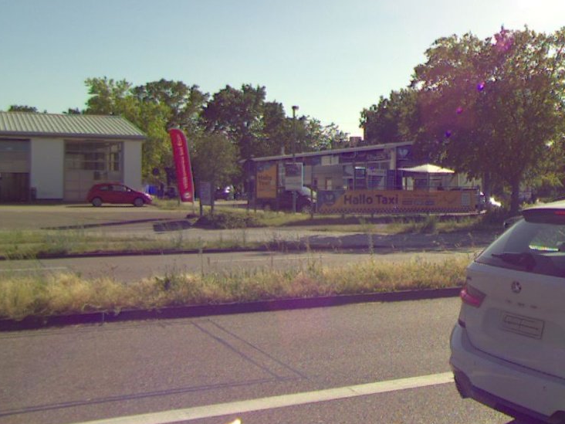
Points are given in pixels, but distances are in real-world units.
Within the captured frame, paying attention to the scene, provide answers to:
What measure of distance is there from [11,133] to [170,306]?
49.6 meters

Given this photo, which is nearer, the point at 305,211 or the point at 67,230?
the point at 67,230

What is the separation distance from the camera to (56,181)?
5570 centimetres

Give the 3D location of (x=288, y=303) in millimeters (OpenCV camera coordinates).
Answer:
(97, 1034, 9086)

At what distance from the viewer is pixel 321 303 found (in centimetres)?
906

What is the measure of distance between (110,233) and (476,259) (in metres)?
21.8

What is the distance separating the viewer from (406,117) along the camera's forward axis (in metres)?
32.3

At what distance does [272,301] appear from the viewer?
9.15 m

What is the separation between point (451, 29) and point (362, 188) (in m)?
8.36

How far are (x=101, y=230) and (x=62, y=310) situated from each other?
56.1 feet

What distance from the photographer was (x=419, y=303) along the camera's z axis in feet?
29.7

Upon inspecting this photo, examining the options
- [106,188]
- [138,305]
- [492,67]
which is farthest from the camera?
[106,188]

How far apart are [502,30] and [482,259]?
28.4 meters

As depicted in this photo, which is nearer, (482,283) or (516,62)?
(482,283)

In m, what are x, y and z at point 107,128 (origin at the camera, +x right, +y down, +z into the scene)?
(-12.03, -5.73, 56.40)

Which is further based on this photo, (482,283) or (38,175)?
(38,175)

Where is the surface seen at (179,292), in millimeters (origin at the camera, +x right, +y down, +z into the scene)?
(-1119, 865, 8939)

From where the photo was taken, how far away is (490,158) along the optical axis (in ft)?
96.3

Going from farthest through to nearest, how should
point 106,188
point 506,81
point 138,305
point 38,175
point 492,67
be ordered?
point 38,175, point 106,188, point 492,67, point 506,81, point 138,305

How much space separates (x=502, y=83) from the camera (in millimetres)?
29391

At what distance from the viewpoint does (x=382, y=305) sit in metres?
9.01

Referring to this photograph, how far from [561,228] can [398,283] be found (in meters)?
6.19

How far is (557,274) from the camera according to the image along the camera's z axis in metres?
3.45
